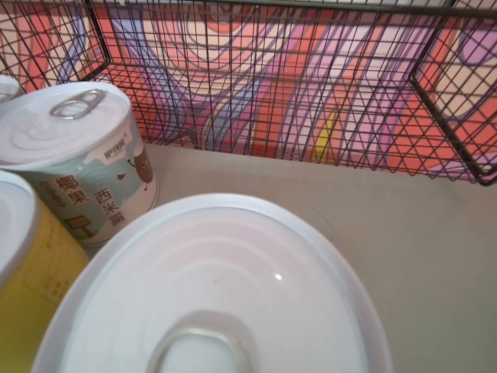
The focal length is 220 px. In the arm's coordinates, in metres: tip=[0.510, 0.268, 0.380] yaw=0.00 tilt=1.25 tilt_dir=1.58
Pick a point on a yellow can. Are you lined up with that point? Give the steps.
Yellow can: at (5, 259)
Going straight down, the gripper lands at: (223, 327)
Offset right in the image ≈ -0.061 m
Offset up in the image ≈ 0.002 m
Image right, in the arm's axes = (cos(yaw), sin(yaw)) = (cos(0.00), sin(0.00)) = (1.000, 0.000)
Image up, in the arm's axes = (-sin(yaw), cos(yaw)) = (0.000, 1.000)
Move = offset right * image right + offset up * image up = -0.061 * (1.000, 0.000) + 0.002 * (0.000, 1.000) = (-0.061, 0.002) m
Target = tip + move = (0.510, 0.268) + (-0.061, 0.002) = (0.449, 0.270) m
Distance to move = sqrt((-0.061)^2 + 0.002^2) = 0.061 m
Lined up (within 0.02 m)? 0.061 >= 0.02, so no
